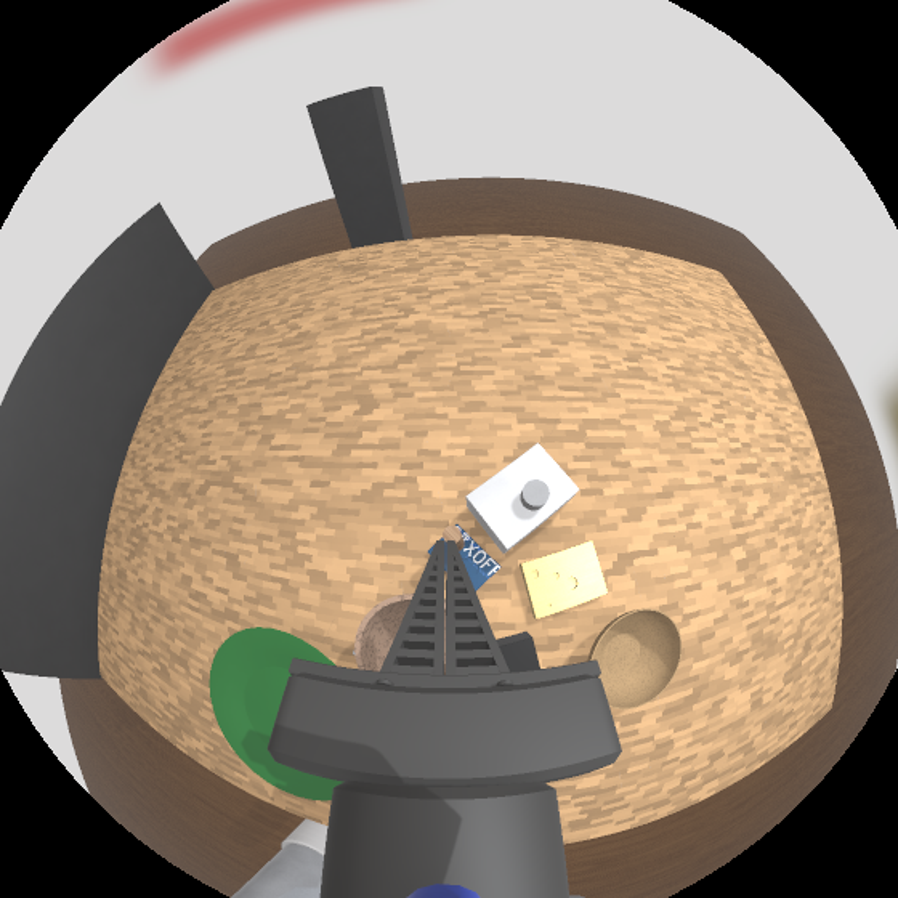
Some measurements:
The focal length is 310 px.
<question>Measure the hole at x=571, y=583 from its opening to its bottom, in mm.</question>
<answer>4</answer>
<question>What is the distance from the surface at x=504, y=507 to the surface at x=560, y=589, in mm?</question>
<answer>104</answer>
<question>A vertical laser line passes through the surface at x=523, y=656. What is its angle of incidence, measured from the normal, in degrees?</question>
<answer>0</answer>
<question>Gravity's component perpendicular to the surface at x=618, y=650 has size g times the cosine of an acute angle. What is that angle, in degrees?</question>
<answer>0</answer>
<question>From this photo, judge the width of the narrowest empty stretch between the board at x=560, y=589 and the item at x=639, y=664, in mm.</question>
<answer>29</answer>
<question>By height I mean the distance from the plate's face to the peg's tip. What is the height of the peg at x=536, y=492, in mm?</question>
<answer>16</answer>
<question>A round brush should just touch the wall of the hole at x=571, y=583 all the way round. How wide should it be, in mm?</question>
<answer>14</answer>
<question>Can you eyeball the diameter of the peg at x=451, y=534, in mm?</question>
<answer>16</answer>
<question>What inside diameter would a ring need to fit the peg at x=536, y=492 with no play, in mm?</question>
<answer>26</answer>
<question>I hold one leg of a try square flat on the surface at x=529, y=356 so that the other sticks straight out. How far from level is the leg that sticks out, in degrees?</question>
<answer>90</answer>
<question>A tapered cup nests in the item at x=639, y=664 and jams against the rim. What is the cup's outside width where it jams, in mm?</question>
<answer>102</answer>
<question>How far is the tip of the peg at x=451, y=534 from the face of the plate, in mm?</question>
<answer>63</answer>
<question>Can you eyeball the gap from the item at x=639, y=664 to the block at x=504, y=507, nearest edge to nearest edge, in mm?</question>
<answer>123</answer>
